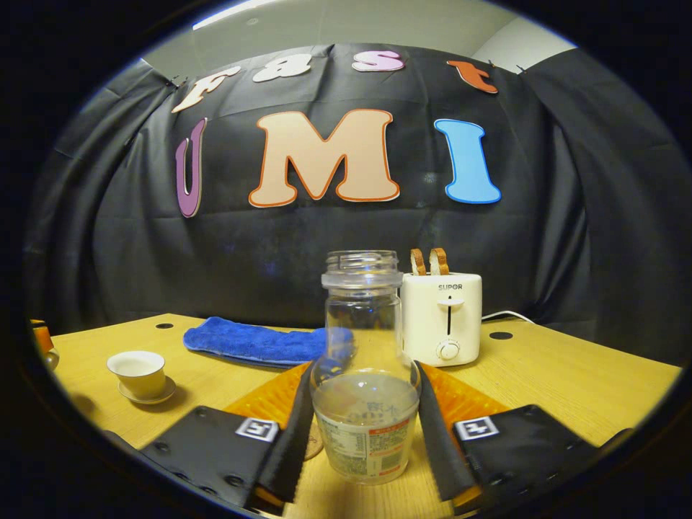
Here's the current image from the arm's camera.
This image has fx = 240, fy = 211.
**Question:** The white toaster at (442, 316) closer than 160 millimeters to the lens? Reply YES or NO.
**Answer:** NO

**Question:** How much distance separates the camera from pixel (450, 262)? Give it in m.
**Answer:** The camera is 0.567 meters from pixel (450, 262).

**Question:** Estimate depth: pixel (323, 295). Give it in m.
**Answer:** Its depth is about 0.609 meters.

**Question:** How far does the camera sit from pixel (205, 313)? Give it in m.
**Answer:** It's about 0.625 meters away.

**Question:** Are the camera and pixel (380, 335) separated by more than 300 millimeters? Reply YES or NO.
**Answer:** NO

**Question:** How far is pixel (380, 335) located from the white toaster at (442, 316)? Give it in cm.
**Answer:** Best guess: 27.8 centimeters.

